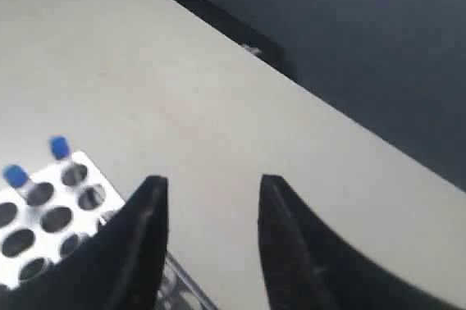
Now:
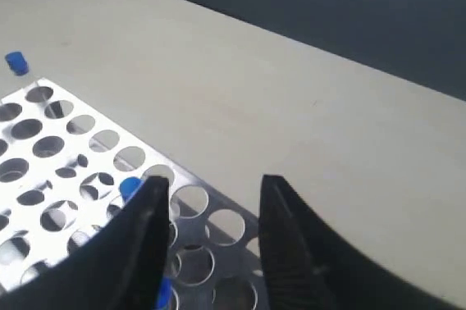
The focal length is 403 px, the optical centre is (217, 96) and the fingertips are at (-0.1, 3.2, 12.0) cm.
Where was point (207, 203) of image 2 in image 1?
out of view
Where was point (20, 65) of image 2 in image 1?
[62, 150]
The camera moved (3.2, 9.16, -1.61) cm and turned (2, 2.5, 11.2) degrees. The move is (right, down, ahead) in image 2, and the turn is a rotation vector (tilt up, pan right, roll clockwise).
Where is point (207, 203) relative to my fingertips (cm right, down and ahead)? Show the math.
Match in image 1: out of view, so can't triangulate
Estimated depth ≈ 23.1 cm
Right of the camera = (x − centre x) × depth ÷ focal length = (207 − 217) × 23.1 ÷ 403 = -0.6 cm
Down from the camera = (y − centre y) × depth ÷ focal length = (203 − 96) × 23.1 ÷ 403 = 6.1 cm
Offset = (right, down, depth) − fingertips = (-0.6, 6.1, 23.1) − (-0.1, 3.2, 12.0) = (-0.5, 2.9, 11.1) cm
Between the fingers? no
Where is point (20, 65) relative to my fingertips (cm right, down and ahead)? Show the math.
Match in image 1: (62, 150)
Lens distortion: small
With the camera's turn undone = (62, 150) rotated by (-2, -2.5, -11.2) degrees = (56, 197)
Parallax in y = 197 − 65 = 132 px
Pixels from centre = 197 − 96 = 101 px
Depth = (focal length × move down − pixels from centre × move ahead) ÷ parallax = (403 × 9.16 − 101 × (-1.61)) ÷ 132 = (3691.48 − (-162.61)) ÷ 132 = 3854.09 ÷ 132 = 29.2 cm
Right of the camera ≈ -14.1 cm
Down from the camera ≈ -2.2 cm
Offset = (right, down, depth) − fingertips = (-14.1, -2.2, 29.2) − (-0.1, 3.2, 12.0) = (-14.0, -5.4, 17.2) cm
Between the fingers? no
